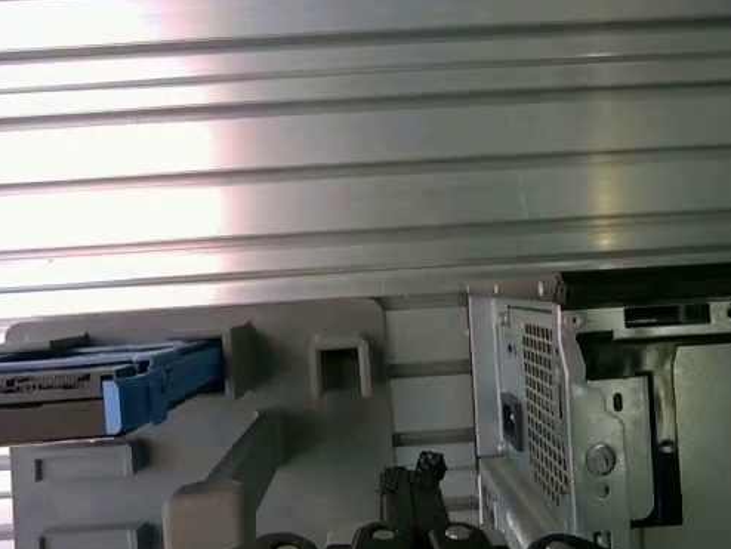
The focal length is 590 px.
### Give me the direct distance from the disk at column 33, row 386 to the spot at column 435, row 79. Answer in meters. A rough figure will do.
The distance is about 0.27 meters.

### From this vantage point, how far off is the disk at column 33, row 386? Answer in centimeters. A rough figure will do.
19 centimeters from the camera.

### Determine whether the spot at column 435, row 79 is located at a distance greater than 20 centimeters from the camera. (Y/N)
Y

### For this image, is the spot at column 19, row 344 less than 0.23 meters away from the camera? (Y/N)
N

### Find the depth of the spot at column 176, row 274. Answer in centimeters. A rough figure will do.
Close to 35 centimeters.

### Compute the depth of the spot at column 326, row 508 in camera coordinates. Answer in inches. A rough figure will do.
Somewhere near 13 inches.

